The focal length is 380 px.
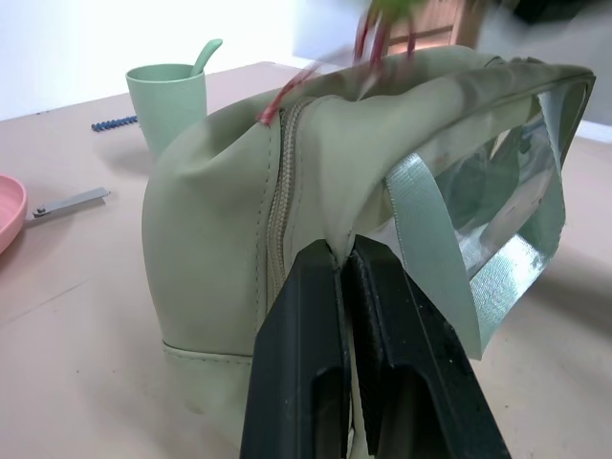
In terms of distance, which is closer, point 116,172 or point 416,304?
point 416,304

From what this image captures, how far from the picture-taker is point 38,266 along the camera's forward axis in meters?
0.280

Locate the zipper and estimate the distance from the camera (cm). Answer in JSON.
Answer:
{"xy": [279, 191], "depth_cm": 11.3}

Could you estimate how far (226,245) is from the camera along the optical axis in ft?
0.405

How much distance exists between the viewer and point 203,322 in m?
0.134

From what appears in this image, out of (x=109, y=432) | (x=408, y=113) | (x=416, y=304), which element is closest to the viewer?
(x=416, y=304)

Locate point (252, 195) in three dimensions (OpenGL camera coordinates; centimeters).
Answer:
(-1.6, 1.1, -11.6)

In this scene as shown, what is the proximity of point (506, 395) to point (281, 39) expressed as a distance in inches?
33.76

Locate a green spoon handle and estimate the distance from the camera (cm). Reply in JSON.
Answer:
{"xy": [206, 54], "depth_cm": 35.1}

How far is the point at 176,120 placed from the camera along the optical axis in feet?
1.139

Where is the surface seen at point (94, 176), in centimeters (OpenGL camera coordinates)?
(-22.4, 5.8, -39.5)

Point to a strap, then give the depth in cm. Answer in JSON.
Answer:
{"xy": [434, 245], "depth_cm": 11.4}

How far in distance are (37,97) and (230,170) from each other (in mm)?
590

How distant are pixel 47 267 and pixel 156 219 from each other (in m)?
0.212

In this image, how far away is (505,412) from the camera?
20.0 centimetres

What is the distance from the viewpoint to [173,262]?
0.423 feet

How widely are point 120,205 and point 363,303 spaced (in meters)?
0.337

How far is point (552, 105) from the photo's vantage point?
0.189m

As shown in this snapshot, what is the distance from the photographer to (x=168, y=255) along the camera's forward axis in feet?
0.423

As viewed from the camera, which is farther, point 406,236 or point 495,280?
point 495,280
